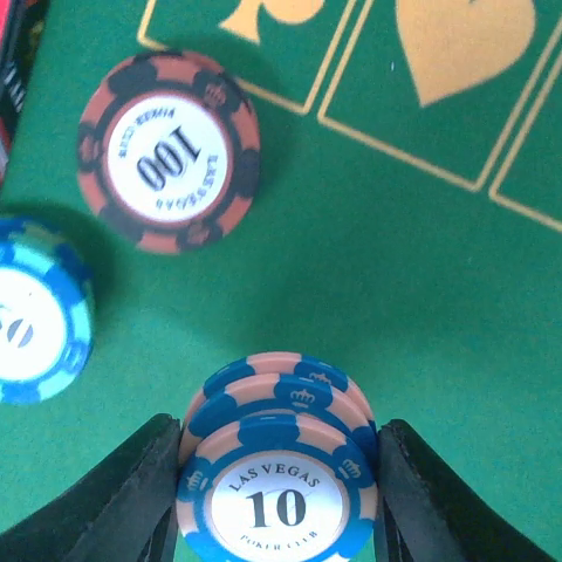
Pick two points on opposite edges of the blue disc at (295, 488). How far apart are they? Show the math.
Real size: about 3.8 cm
Edges: (178, 488), (376, 488)
Apparent size = 376 - 178 = 198 px
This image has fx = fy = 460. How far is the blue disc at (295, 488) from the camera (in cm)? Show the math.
Depth = focal length * real size / apparent size = 460 * 3.8 / 198 = 8.8 cm
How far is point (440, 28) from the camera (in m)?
0.101
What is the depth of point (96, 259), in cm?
11.6
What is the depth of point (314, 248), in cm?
11.4
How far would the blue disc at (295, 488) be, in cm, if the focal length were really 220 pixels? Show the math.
Depth = focal length * real size / apparent size = 220 * 3.8 / 198 = 4.2 cm
